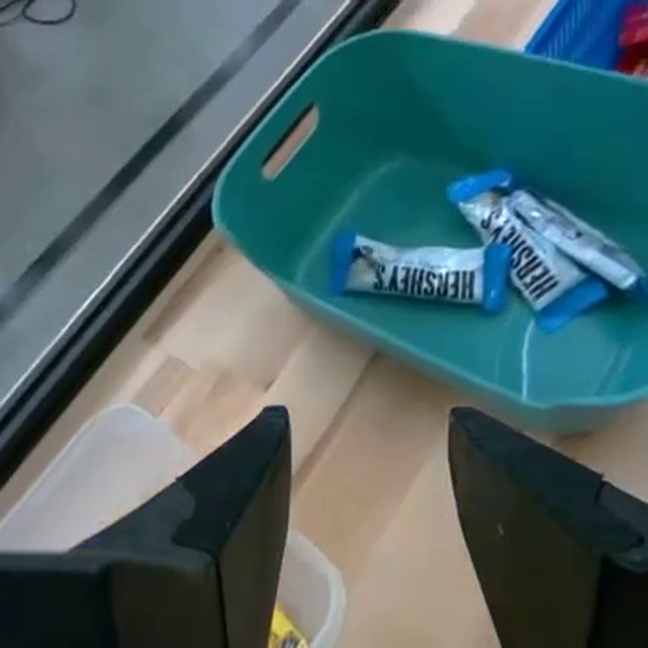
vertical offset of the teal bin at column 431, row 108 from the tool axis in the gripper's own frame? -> The gripper should go 2.4 inches up.
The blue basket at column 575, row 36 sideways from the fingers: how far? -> My estimate is 5.3 inches right.
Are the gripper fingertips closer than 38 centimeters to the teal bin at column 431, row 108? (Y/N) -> Y
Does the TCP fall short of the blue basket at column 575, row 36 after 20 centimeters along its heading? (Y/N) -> Y
